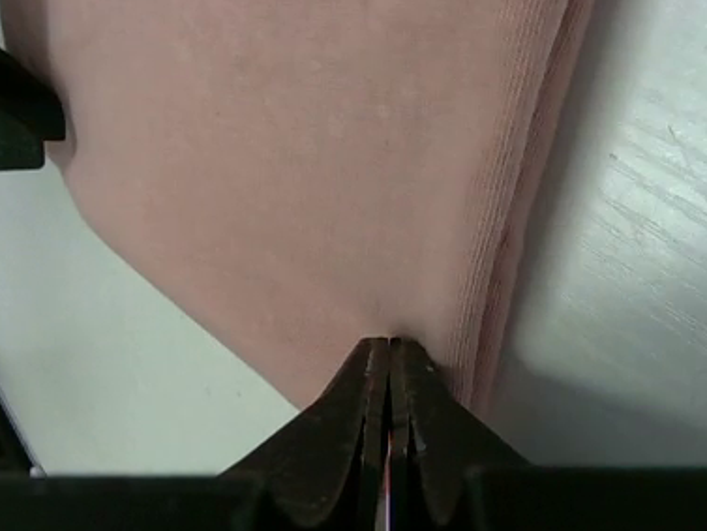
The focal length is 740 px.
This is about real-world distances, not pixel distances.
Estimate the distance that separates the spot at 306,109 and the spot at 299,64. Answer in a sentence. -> The 3D distance between the spot at 306,109 and the spot at 299,64 comes to 0.9 cm.
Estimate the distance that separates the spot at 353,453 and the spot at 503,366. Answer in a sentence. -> The 3D distance between the spot at 353,453 and the spot at 503,366 comes to 5.4 cm.
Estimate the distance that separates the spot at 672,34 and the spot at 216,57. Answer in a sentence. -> The 3D distance between the spot at 672,34 and the spot at 216,57 comes to 11.2 cm.
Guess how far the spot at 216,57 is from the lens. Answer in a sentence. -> The range from the camera to the spot at 216,57 is 17.7 cm.
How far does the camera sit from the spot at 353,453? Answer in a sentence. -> The spot at 353,453 is at a depth of 8.7 cm.
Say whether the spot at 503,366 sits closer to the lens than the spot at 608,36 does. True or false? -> false
